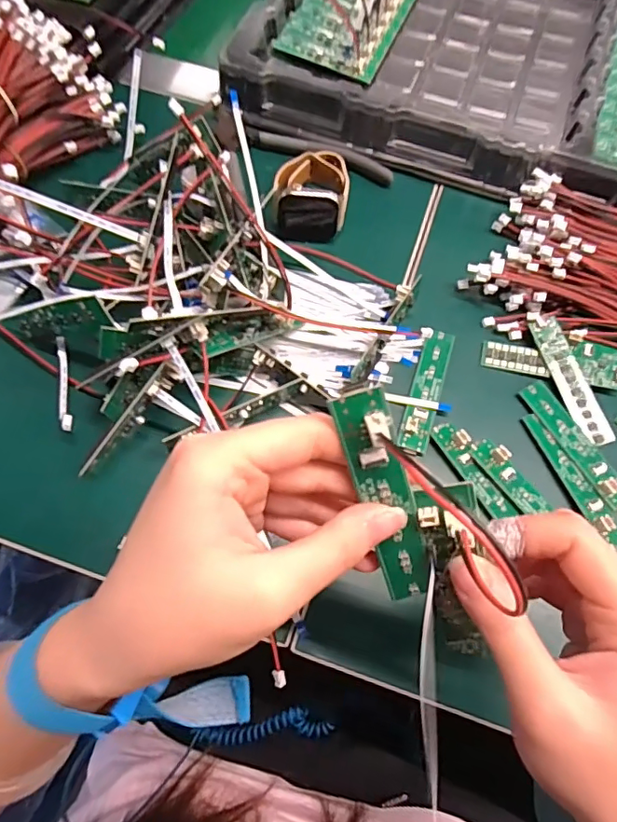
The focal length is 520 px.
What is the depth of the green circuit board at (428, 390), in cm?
31.4
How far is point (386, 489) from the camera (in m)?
0.17
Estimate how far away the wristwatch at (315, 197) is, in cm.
35.6
